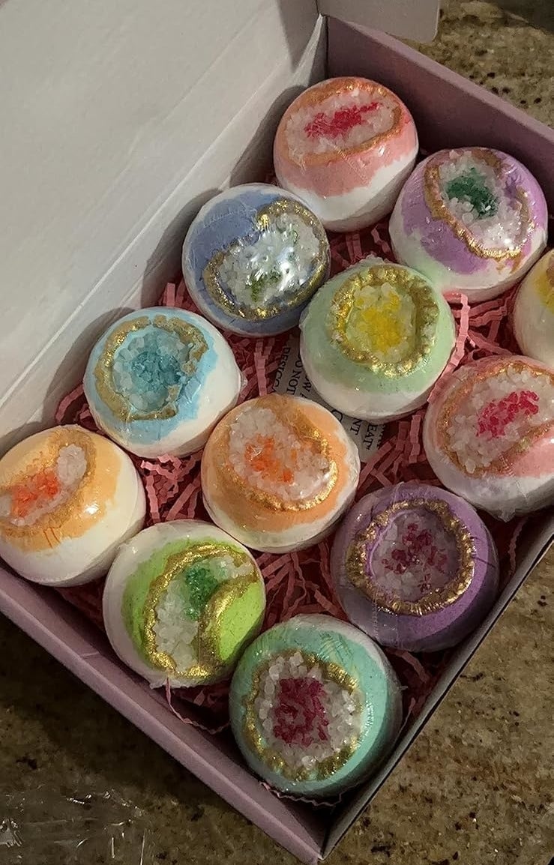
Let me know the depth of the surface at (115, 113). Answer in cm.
44.4
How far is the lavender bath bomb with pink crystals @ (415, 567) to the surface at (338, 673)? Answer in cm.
4.9
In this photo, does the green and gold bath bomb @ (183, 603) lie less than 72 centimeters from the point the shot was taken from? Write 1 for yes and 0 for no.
1
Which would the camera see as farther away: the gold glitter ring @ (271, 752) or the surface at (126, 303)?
surface at (126, 303)
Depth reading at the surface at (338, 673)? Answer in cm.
43.8
